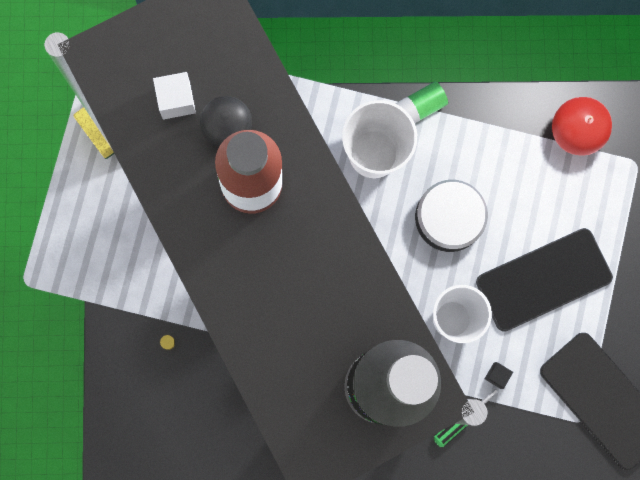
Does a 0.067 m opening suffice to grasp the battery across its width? yes
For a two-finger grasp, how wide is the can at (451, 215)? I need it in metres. 0.08 m
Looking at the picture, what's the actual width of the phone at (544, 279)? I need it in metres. 0.07 m
